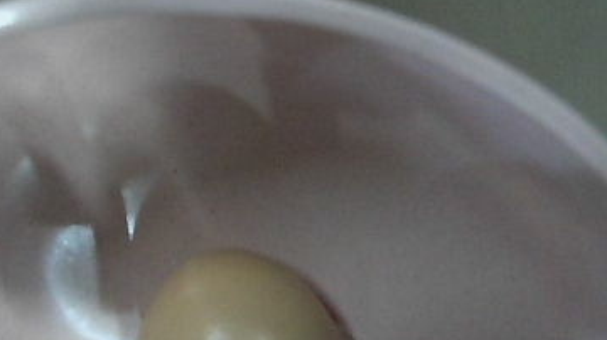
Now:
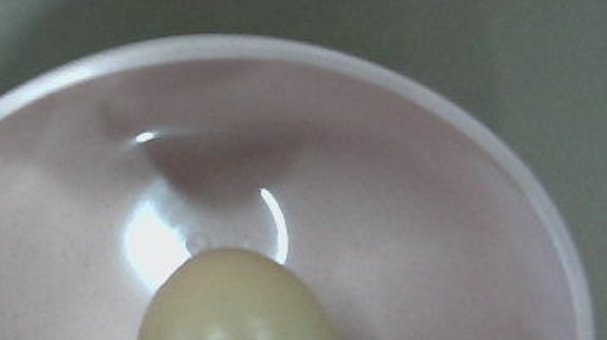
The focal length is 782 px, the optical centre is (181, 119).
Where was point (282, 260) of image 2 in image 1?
hidden
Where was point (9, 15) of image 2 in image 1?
out of view
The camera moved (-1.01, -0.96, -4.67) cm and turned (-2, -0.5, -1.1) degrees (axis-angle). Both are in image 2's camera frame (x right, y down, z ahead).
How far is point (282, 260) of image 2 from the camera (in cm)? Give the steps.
In image 1: hidden, so can't triangulate
Depth by eye: about 21.4 cm
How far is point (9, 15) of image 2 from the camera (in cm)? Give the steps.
In image 1: out of view, so can't triangulate
Depth by eye: about 19.7 cm
